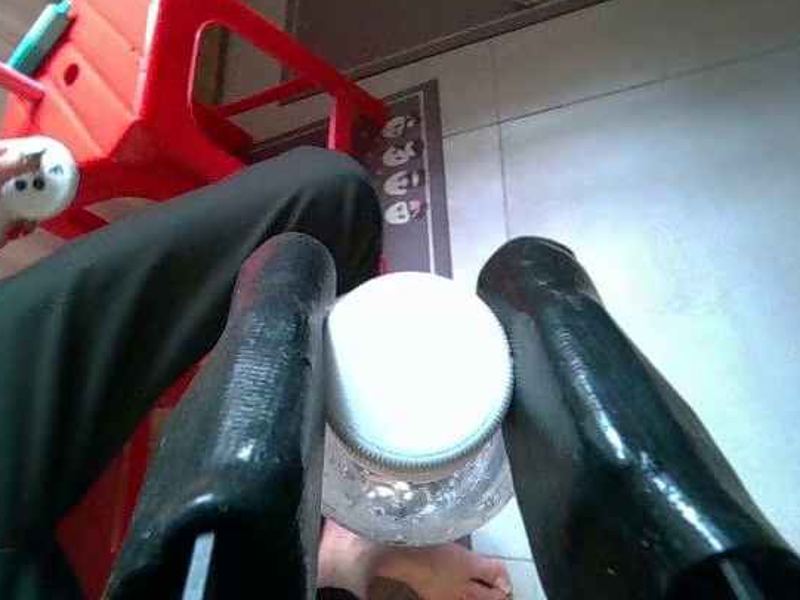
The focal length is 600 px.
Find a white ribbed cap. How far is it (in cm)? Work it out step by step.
Location: (420, 370)
Edge pixels: (419, 274), (419, 478)
Size in the image = 478 - 274 = 204 px
True size ≈ 2.9 cm
Distance from the camera = focal length · true size / size in the image = 600 · 2.9 / 204 = 8.5 cm
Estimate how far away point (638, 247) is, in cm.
74.7
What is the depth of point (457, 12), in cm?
100.7
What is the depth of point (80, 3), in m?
0.768
